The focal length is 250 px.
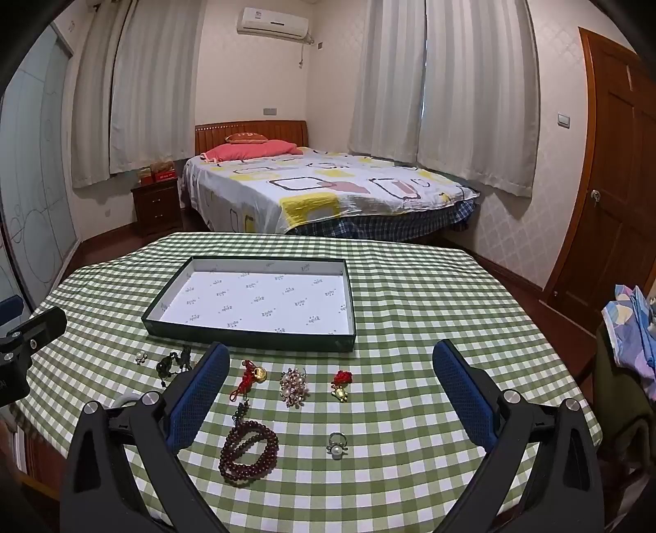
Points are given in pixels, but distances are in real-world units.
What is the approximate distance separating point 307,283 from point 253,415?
275 millimetres

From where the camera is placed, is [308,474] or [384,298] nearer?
[308,474]

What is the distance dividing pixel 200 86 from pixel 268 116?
0.909 metres

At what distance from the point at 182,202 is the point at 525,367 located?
9.086 feet

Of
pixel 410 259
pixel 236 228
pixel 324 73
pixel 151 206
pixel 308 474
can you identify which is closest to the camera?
pixel 308 474

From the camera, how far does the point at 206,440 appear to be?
20.3cm

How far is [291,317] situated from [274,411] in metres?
0.165

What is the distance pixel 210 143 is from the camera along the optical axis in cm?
211.2

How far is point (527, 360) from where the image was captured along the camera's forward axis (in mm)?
304

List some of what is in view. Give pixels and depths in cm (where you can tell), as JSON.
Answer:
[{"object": "red knot charm", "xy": [250, 377], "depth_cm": 27.8}, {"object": "red flower charm", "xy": [341, 383], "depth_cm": 28.8}, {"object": "pearl ring", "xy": [337, 445]}, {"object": "wooden door", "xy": [619, 185]}]

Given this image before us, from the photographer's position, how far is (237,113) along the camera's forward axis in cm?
218.7

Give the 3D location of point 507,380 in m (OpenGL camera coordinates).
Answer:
(0.257, -0.154, -0.277)

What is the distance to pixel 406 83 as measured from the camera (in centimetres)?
148.2

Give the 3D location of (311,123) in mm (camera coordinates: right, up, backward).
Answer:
(-233, 1819, -2635)

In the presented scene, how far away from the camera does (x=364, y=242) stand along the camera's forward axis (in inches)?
27.26

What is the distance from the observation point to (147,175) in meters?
1.723

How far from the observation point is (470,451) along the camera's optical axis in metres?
0.196

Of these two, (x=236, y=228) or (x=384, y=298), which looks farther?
(x=236, y=228)
